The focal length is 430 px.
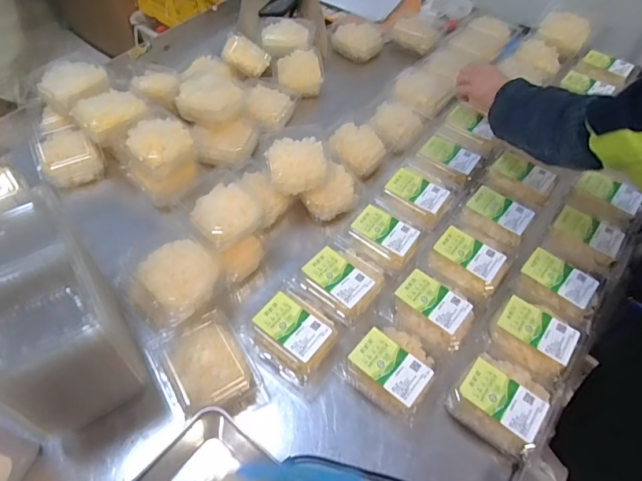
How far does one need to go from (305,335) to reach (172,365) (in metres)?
0.179

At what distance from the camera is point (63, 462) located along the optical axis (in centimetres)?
54.8

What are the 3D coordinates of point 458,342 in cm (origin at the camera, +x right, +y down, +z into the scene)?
(19.5, 14.5, 61.2)

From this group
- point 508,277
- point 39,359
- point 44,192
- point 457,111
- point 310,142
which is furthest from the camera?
point 457,111

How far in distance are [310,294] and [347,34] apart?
0.718 metres

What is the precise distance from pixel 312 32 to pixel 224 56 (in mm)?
250

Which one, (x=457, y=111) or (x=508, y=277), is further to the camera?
(x=457, y=111)

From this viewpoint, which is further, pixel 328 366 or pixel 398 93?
pixel 398 93

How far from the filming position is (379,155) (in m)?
0.836

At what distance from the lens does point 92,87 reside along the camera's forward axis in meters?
0.829

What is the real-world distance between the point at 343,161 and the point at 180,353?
1.469 feet

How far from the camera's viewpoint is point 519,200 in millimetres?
768

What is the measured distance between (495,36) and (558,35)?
0.508 ft

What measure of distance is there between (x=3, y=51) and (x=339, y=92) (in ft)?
3.851

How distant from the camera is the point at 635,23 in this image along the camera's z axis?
1048 millimetres

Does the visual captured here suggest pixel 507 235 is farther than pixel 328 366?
Yes

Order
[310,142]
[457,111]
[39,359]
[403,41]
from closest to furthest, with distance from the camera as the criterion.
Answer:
[39,359] → [310,142] → [457,111] → [403,41]

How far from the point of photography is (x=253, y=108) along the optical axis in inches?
34.68

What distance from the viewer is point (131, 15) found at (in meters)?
1.617

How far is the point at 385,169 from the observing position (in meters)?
0.850

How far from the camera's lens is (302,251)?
2.703 ft

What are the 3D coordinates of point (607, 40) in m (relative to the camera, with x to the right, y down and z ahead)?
(0.738, -0.515, 1.108)

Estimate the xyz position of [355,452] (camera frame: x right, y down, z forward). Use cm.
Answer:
(4.6, 28.5, 57.7)
